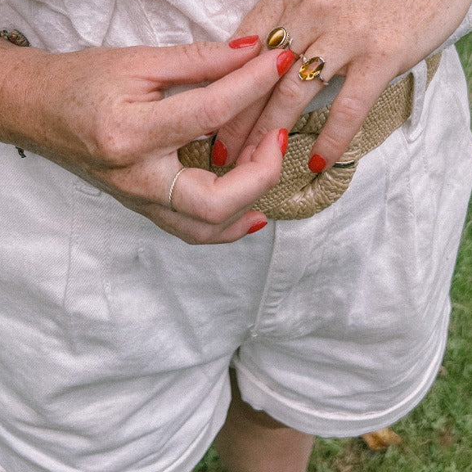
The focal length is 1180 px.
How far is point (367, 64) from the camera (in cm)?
57.3
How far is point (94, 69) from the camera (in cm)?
55.9
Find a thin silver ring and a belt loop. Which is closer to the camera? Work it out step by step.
Thin silver ring: at (172, 189), depth ≈ 55.8 cm
Belt loop: at (417, 99), depth ≈ 66.5 cm
Comparison: 55.8 < 66.5
Closer: thin silver ring
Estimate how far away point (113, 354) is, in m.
0.676
